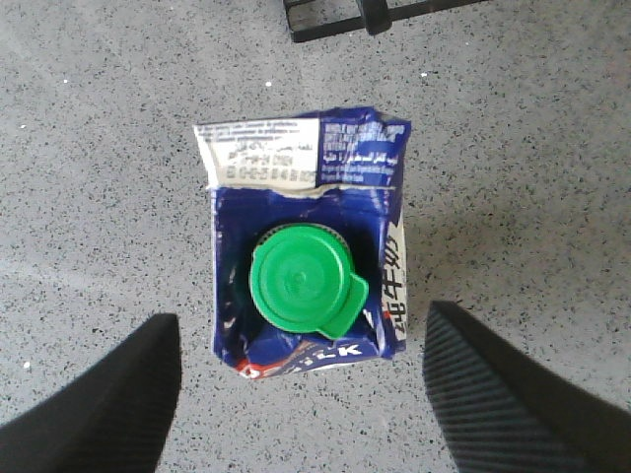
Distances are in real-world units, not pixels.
**How far is the spot at pixel column 101, row 252 away from the spot at pixel column 549, row 322? Roughly is fine.**
approximately 314 millimetres

**Give the depth of the spot at pixel column 312, row 297 relative to the camera. Roughly is fine.**
approximately 138 millimetres

**Give me the range from the camera to the spot at pixel column 52, row 67. Roughly is fine.**
approximately 402 millimetres

**Tell me which of the spot at pixel column 549, row 322 and the spot at pixel column 41, row 453 is more distant from the lens.**
the spot at pixel column 549, row 322

**What's the z-distance of the spot at pixel column 101, row 252 from the camera? Roughly is fine.**
approximately 358 millimetres

**What's the depth to the spot at pixel column 337, row 435? Roughly is fine.**
approximately 308 millimetres

